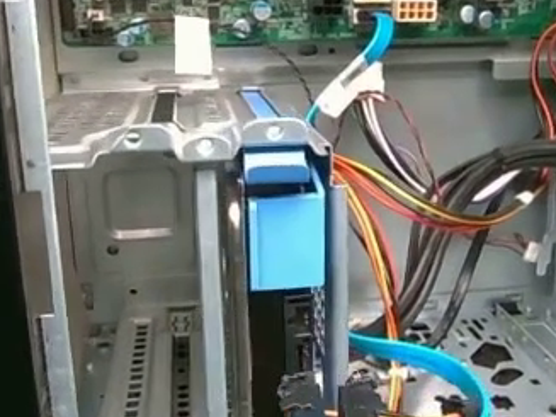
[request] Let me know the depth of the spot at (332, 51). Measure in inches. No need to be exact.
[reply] Maybe 13 in.
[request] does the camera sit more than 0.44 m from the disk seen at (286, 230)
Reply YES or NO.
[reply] NO
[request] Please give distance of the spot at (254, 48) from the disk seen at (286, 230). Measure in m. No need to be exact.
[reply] Estimated: 0.16 m.
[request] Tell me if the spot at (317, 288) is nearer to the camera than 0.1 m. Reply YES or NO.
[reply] NO
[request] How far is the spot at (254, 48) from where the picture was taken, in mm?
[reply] Looks like 317 mm.
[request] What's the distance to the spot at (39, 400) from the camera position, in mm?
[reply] Depth: 174 mm.
